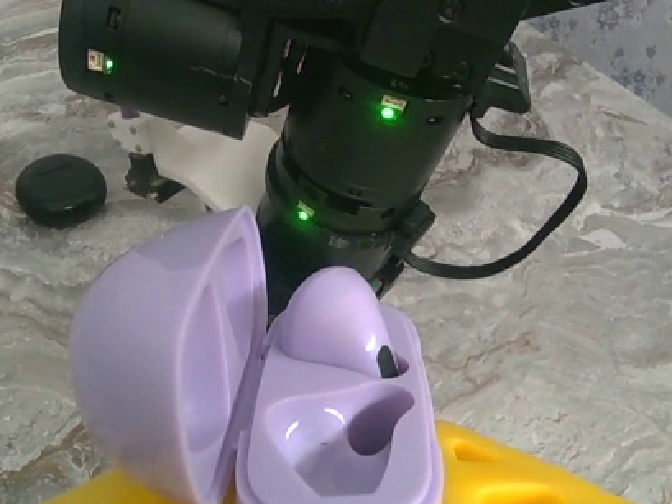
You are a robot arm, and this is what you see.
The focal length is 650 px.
Asked which side of the round lid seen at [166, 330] the black round disc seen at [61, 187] is on, which answer would be a lie, right or left?
(A) right
(B) left
Answer:
A
Suppose the picture is mirrored left-to-right. Is the round lid then to the right or left of the black round disc?
(A) left
(B) right
Answer:
A
If this photo were flipped upside down, would the round lid appear below the black round disc?
(A) yes
(B) no
Answer:
B
If something moved straight from the lens to each object at the same pace, which trip, to the black round disc or the round lid, would be slower?
(A) the black round disc
(B) the round lid
Answer:
A
Assuming identical actual sizes, which would cover more pixels: the black round disc or the round lid?
(A) the black round disc
(B) the round lid
Answer:
B
